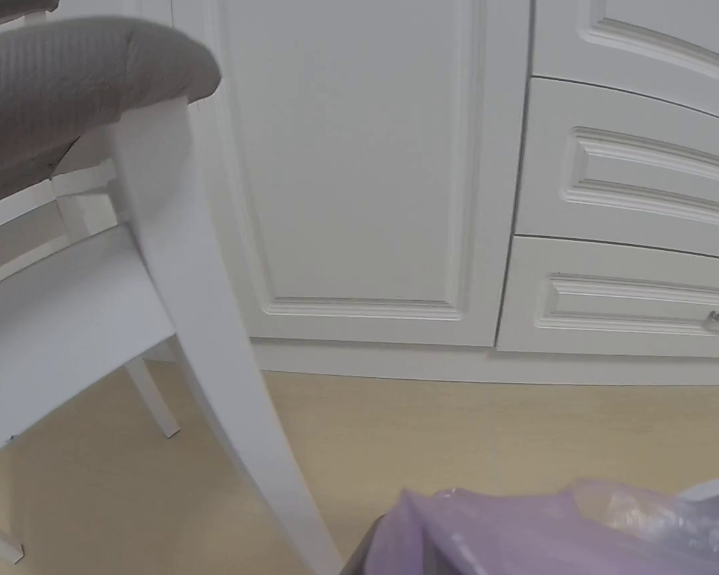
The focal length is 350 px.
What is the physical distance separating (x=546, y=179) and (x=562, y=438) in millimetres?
356

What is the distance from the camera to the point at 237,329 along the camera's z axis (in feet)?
0.426

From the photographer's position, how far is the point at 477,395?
1.677ft

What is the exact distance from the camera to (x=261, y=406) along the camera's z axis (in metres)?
0.146

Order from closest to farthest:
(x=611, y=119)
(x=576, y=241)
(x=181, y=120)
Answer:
(x=181, y=120), (x=611, y=119), (x=576, y=241)

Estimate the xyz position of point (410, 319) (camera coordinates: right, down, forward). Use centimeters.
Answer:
(7.2, 4.5, 48.9)

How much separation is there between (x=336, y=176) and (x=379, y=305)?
0.185 meters

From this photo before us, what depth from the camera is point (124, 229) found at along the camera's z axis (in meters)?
0.095

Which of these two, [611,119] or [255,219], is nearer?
[611,119]

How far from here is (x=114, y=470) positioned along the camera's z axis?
1.429 ft

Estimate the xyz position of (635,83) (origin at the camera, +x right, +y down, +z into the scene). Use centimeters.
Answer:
(28.7, -23.8, 28.3)

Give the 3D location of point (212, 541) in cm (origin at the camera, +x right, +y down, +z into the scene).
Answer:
(-19.0, 29.6, 33.8)

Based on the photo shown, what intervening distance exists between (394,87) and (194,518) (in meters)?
0.561

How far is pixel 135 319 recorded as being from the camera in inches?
3.93

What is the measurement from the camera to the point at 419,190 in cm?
40.1

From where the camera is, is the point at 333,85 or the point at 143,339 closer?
the point at 143,339

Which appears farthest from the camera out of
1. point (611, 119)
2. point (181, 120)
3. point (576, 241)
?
point (576, 241)

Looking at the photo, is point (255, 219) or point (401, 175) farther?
point (255, 219)

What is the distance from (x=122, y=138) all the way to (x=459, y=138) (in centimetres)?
35.0

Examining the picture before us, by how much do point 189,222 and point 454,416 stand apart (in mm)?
470

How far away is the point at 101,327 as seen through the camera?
0.091 metres

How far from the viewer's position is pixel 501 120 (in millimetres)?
343

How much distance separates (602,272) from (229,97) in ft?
1.691
